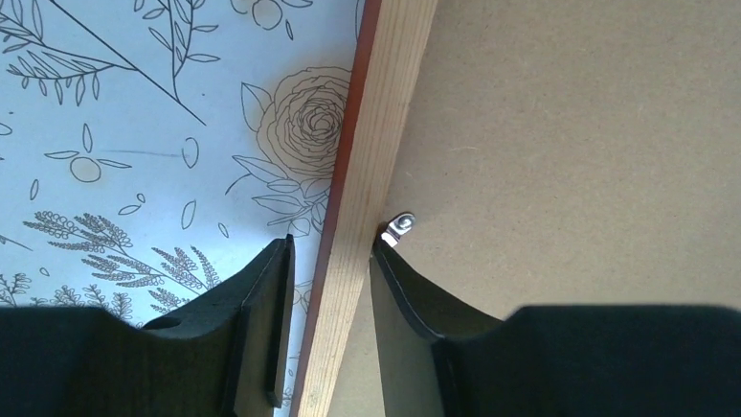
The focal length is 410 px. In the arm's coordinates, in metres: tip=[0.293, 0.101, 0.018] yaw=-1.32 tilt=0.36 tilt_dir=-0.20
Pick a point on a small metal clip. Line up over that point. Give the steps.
Small metal clip: at (401, 224)
Where the gripper would land: (331, 243)
Offset right in the image ≈ 0.027 m
Offset up in the image ≈ 0.002 m
Image right, in the arm's axes = (cos(yaw), sin(yaw)) = (cos(-1.32), sin(-1.32)) = (0.248, -0.969)
Image up, in the arm's axes = (-sin(yaw), cos(yaw)) = (0.969, 0.248)
Move = offset right * image right + offset up * image up = 0.027 * (0.248, -0.969) + 0.002 * (0.969, 0.248) = (0.009, -0.026) m
Goal = tip + move = (0.293, 0.101) + (0.009, -0.026) = (0.302, 0.075) m
Length of the move = sqrt(0.009^2 + (-0.026)^2) = 0.028 m
Lined up already (within 0.02 m)? 0.028 >= 0.02, so no
